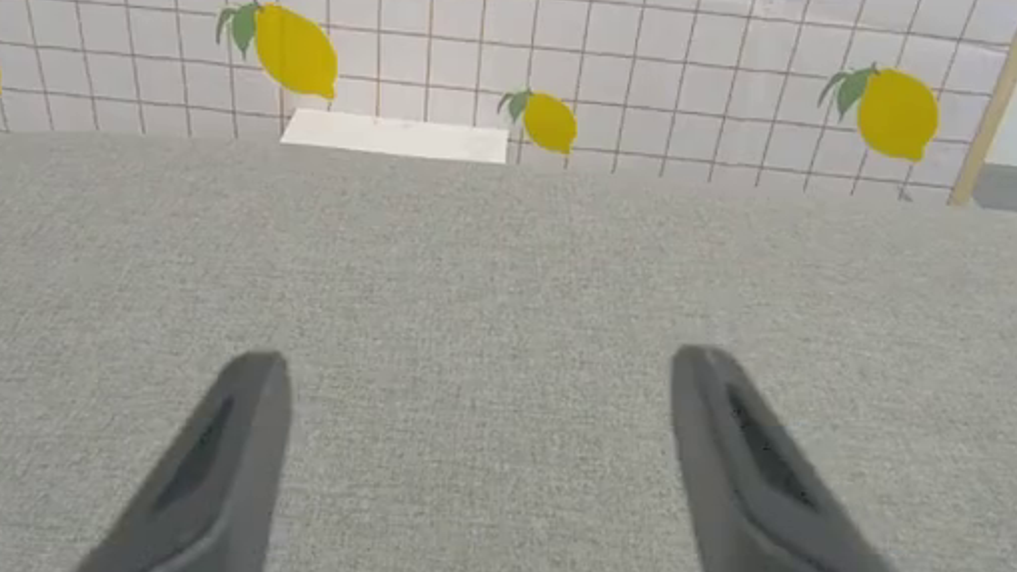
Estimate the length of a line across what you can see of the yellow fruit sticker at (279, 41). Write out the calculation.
Actual size ≈ 10.8 cm
Edge pixels: (232, 7), (334, 80)
Size in pixels = √((334 − 232)² + (80 − 7)²) = 125 px
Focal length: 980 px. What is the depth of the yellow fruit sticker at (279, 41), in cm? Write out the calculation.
Depth = focal length × actual size ÷ size in pixels = 980 × 10.8 ÷ 125 = 84.7 cm
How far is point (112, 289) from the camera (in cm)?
34.9
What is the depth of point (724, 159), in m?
0.897
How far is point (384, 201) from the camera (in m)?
0.407
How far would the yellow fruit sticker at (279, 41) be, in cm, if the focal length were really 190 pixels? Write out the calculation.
Depth = focal length × actual size ÷ size in pixels = 190 × 10.8 ÷ 125 = 16.4 cm
